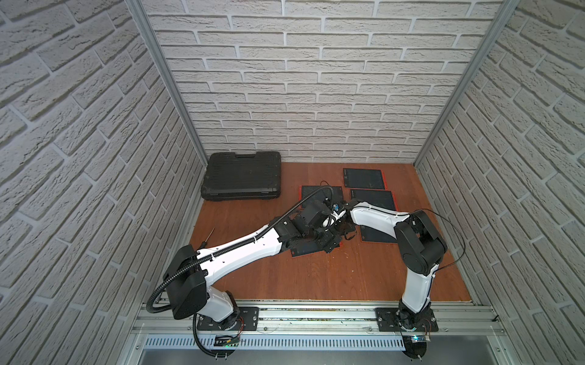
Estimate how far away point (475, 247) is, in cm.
85.0
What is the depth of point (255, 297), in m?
0.806
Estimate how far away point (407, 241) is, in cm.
50.2
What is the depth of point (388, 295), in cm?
81.5
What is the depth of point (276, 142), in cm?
117.1
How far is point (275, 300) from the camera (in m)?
0.818
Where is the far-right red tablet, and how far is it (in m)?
(364, 178), 1.161 m
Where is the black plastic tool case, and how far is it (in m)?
(228, 175), 1.069 m
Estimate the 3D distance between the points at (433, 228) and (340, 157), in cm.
76.8
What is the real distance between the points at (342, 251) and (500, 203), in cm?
57.2
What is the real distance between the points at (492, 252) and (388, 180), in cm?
50.7
